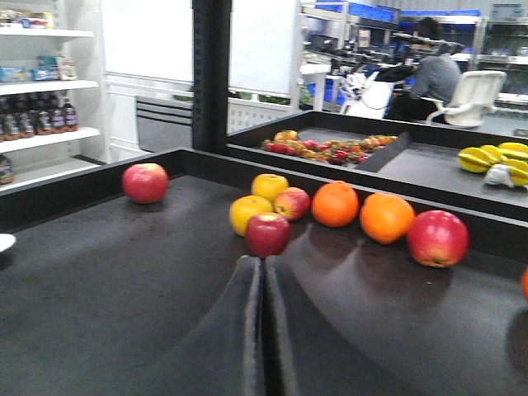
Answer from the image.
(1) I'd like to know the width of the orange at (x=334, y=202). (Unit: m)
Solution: Just about 0.094 m.
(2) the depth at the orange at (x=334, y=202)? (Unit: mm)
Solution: It's roughly 806 mm from the lens.
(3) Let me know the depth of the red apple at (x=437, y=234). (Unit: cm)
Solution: Its depth is about 67.3 cm.
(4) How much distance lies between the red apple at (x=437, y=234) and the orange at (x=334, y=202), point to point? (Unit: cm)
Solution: About 20.2 cm, straight-line.
